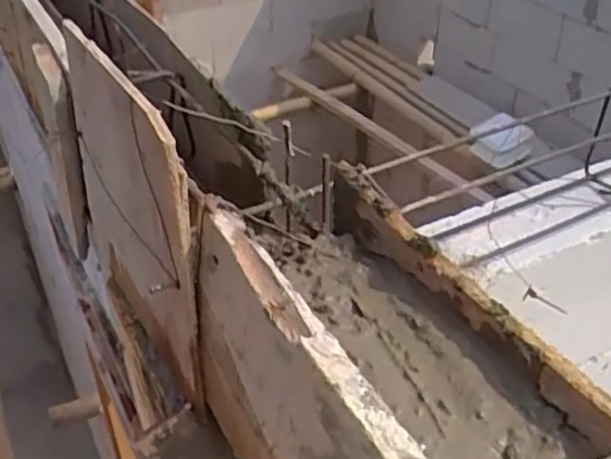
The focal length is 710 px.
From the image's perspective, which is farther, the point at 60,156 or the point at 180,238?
the point at 60,156

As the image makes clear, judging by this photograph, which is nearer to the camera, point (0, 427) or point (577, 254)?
point (577, 254)

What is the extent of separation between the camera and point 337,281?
15.68 inches

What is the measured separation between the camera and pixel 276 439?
14.13 inches

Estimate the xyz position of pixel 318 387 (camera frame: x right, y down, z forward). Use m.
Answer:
(0.006, 0.069, 0.310)

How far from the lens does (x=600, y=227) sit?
677mm

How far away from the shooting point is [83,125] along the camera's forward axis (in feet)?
1.85

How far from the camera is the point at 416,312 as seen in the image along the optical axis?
37.5 centimetres

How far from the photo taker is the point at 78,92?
1.813ft

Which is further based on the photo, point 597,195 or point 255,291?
point 597,195

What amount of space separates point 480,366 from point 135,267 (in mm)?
282

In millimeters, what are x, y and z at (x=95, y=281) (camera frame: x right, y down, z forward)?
(-313, 77, 1052)

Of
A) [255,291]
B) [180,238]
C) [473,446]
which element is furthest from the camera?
[180,238]

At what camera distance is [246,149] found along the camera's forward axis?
20.97 inches

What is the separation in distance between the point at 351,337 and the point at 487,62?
7.368 feet

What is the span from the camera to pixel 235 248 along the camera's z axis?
1.240 feet

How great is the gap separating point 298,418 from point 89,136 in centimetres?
32.4

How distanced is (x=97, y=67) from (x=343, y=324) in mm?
255

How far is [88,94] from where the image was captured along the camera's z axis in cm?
52.7

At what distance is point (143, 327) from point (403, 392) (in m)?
0.30

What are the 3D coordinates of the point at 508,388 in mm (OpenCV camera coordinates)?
(96, 75, 335)

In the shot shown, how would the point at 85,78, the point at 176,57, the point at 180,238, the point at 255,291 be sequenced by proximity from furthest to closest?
the point at 176,57 → the point at 85,78 → the point at 180,238 → the point at 255,291

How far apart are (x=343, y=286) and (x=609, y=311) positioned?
18.18 inches
